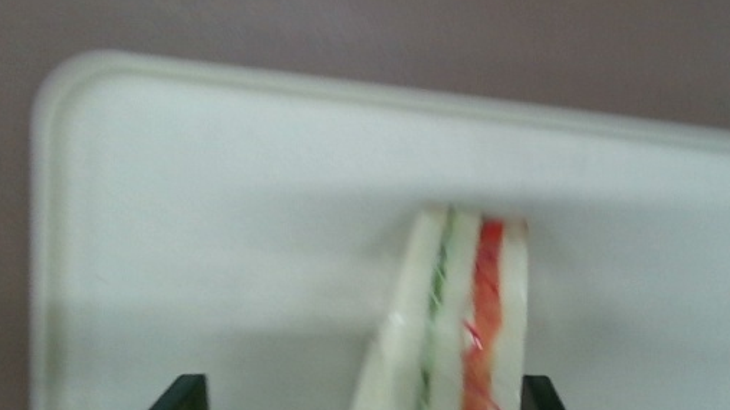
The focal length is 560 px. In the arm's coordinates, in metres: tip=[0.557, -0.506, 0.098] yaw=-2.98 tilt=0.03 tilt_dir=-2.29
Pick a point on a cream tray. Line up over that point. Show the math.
Cream tray: at (206, 215)
Spot straight below the gripper: (377, 293)
Error right in the image ≈ -0.076 m
Error up in the image ≈ 0.037 m
Image right, in the arm's axes = (cos(yaw), sin(yaw)) = (cos(-2.98), sin(-2.98)) = (-0.987, -0.161)
Image up, in the arm's axes = (-sin(yaw), cos(yaw)) = (0.161, -0.987)
Move = error right × image right + error up × image up = -0.076 × (-0.987, -0.161) + 0.037 × (0.161, -0.987) = (0.081, -0.024) m
Goal = tip + move = (0.557, -0.506) + (0.081, -0.024) = (0.638, -0.530) m
Length of the move = √(0.081² + (-0.024)²) = 0.084 m
Lined up before moving (within 0.02 m)? 0.084 ≥ 0.02, so no
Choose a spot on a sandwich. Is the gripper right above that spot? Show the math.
Sandwich: at (449, 389)
Spot straight below the gripper: (377, 293)
Error right in the image ≈ 0.025 m
Error up in the image ≈ -0.013 m
Image right, in the arm's axes = (cos(yaw), sin(yaw)) = (cos(-2.98), sin(-2.98)) = (-0.987, -0.161)
Image up, in the arm's axes = (-sin(yaw), cos(yaw)) = (0.161, -0.987)
Move = error right × image right + error up × image up = 0.025 × (-0.987, -0.161) + (-0.013) × (0.161, -0.987) = (-0.027, 0.009) m
Goal = tip + move = (0.557, -0.506) + (-0.027, 0.009) = (0.530, -0.497) m
Length of the move = √((-0.027)² + 0.009²) = 0.028 m
Lined up (within 0.02 m)? 0.028 ≥ 0.02, so no
